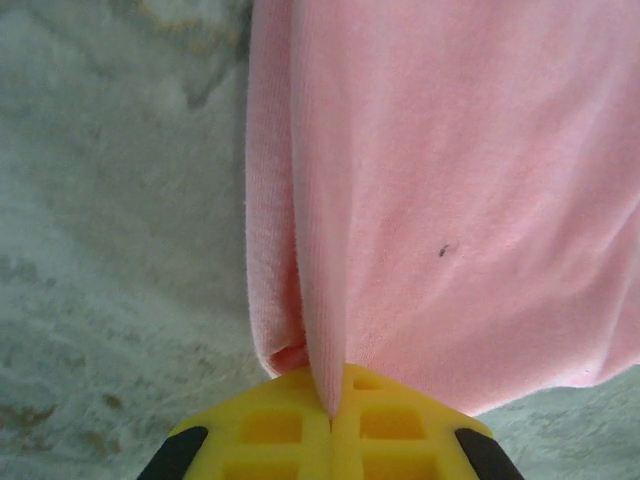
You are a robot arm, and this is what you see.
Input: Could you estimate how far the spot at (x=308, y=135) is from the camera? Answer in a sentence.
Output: The photo places the spot at (x=308, y=135) at a depth of 75 mm.
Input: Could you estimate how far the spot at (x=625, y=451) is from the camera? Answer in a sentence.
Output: The photo places the spot at (x=625, y=451) at a depth of 198 mm.
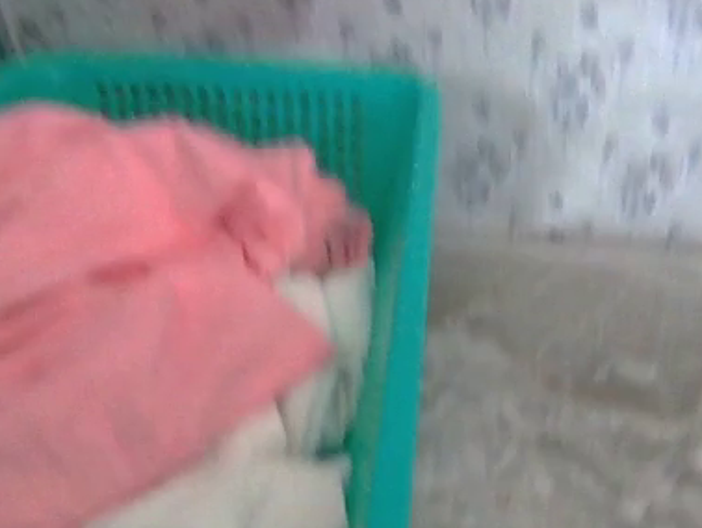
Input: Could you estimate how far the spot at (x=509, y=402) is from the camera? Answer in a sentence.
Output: The photo places the spot at (x=509, y=402) at a depth of 382 mm.
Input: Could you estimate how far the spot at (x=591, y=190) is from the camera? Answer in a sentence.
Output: The photo places the spot at (x=591, y=190) at a depth of 493 mm.
